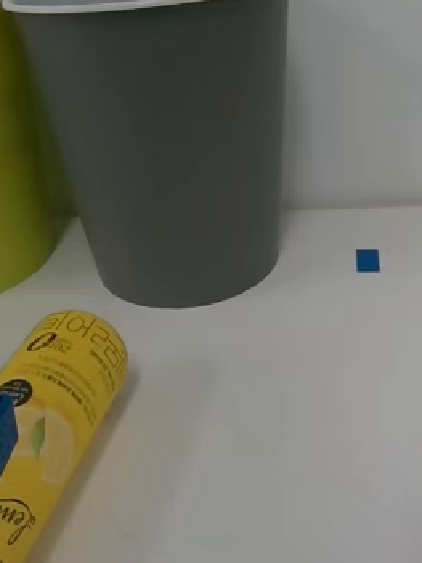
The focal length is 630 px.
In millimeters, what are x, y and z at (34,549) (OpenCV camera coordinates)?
(-87, 132, 327)

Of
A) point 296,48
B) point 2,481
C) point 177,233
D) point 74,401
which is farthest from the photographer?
point 296,48

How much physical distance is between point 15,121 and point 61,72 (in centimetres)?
11.4

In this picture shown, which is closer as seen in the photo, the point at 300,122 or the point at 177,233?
the point at 177,233

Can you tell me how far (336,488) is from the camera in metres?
0.338

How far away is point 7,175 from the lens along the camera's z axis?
502mm

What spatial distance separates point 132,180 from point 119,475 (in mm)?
188

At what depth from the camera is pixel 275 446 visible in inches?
14.42

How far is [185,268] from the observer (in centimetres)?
47.3

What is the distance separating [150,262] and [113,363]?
11.2 cm

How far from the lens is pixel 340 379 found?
40.9 centimetres

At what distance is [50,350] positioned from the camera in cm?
35.9

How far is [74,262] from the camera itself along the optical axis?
576 millimetres

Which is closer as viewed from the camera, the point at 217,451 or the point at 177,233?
the point at 217,451

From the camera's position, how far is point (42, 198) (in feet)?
1.838

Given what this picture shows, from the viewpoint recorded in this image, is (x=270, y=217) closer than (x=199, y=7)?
No

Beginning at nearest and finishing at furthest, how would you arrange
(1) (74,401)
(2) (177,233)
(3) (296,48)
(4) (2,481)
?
1. (4) (2,481)
2. (1) (74,401)
3. (2) (177,233)
4. (3) (296,48)

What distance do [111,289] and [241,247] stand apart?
11.6 cm

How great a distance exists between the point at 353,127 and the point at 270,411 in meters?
0.312

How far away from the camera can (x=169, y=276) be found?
0.478m

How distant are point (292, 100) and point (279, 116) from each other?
0.123 m

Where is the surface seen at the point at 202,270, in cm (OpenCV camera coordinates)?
(-0.6, -0.9, 47.6)

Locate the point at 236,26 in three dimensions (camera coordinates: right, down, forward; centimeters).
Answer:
(1.6, -15.7, 37.7)
